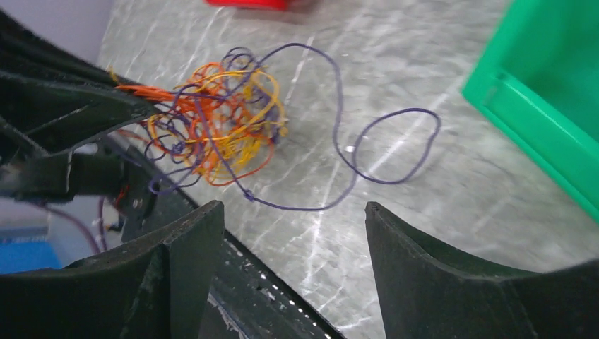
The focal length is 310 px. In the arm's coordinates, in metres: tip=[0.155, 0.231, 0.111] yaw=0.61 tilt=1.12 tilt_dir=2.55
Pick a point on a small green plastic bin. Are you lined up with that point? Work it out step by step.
Small green plastic bin: pixel (543, 34)
Going straight down, the gripper lands at: (380, 207)
Gap right in the picture ≈ 0.105 m
Gap up in the picture ≈ 0.082 m
Picture right, in the arm's axes = (cos(yaw), sin(yaw)) = (cos(0.61), sin(0.61)) = (0.820, 0.573)
Picture up, in the arm's axes = (-sin(yaw), cos(yaw)) = (-0.573, 0.820)
Move = gap right · picture right + gap up · picture up = 0.105 · (0.820, 0.573) + 0.082 · (-0.573, 0.820) = (0.039, 0.127) m
New position = tip + move = (0.155, 0.231) + (0.039, 0.127) = (0.194, 0.358) m
Distance to move = √(0.039² + 0.127²) = 0.133 m
Lined up (within 0.02 m)? 0.133 ≥ 0.02, so no
